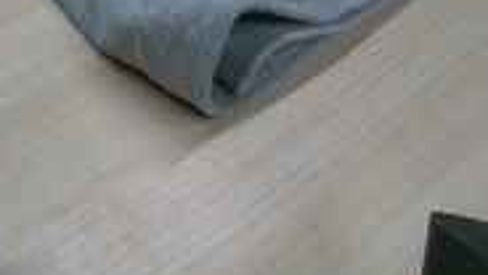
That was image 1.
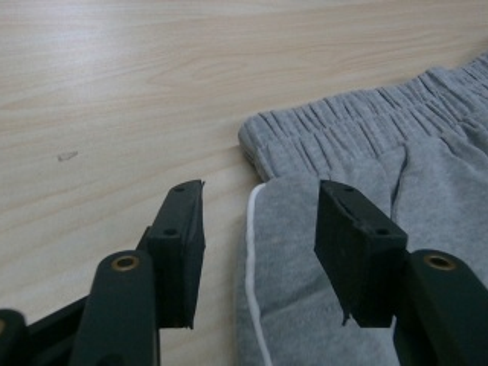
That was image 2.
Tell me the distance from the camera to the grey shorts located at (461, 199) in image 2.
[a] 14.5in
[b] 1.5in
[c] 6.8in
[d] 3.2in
[c]
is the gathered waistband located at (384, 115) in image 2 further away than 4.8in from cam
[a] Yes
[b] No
[a]
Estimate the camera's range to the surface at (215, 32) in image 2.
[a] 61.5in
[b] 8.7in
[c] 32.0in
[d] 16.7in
[b]
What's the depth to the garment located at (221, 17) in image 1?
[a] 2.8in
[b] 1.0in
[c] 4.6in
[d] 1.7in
[c]
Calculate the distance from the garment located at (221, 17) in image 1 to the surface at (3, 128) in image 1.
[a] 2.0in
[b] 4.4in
[a]
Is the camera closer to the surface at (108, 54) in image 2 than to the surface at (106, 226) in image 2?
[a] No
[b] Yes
[a]
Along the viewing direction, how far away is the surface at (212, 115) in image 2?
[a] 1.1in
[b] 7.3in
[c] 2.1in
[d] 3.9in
[b]
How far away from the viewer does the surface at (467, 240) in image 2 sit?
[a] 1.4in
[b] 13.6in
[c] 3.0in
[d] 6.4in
[d]
